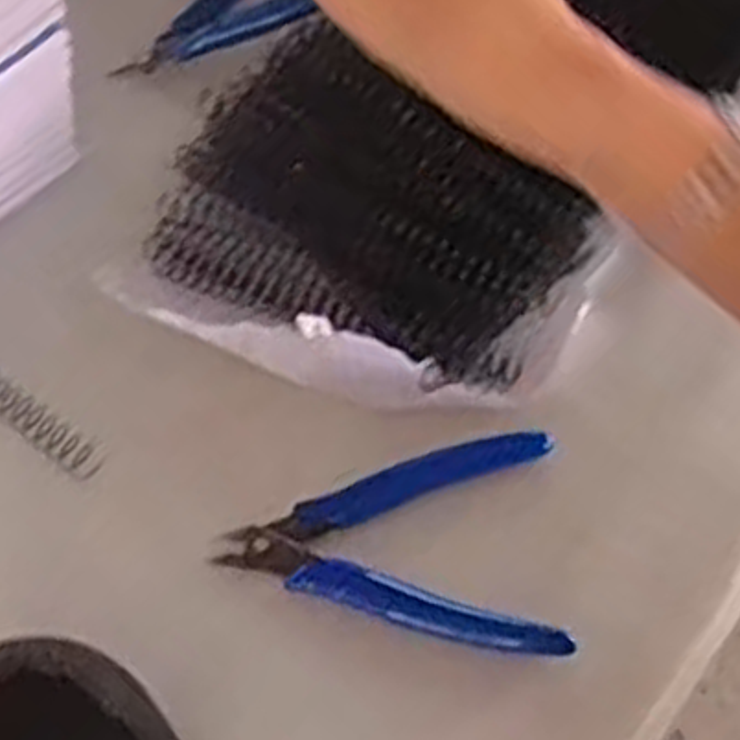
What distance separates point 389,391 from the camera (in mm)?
494

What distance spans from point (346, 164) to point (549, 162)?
0.608 ft

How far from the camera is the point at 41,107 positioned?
0.50 meters

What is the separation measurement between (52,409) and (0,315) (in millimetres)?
47

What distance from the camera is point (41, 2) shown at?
455mm

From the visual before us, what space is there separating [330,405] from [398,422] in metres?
0.03

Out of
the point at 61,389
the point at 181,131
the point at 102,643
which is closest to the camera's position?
the point at 102,643

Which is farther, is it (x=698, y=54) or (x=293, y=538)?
(x=698, y=54)

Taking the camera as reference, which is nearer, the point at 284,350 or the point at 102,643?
the point at 102,643

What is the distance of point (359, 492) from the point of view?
481 millimetres

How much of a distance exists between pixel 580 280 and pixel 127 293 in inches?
6.92

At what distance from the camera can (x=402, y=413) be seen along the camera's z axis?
0.49 meters

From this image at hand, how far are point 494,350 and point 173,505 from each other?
130mm

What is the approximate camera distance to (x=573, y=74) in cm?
32.7

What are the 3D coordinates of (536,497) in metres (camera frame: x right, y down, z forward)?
(0.060, 0.045, 0.483)

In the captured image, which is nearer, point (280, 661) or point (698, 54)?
point (280, 661)

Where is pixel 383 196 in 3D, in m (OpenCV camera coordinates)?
(0.006, -0.070, 0.519)

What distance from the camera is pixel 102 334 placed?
19.88 inches

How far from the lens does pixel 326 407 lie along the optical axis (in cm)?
49.6

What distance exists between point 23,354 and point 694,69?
311 mm

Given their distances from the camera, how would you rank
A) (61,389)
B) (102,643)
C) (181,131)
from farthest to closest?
(181,131) → (61,389) → (102,643)

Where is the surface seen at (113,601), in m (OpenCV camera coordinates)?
(-0.087, 0.077, 0.455)

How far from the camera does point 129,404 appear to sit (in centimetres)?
49.1
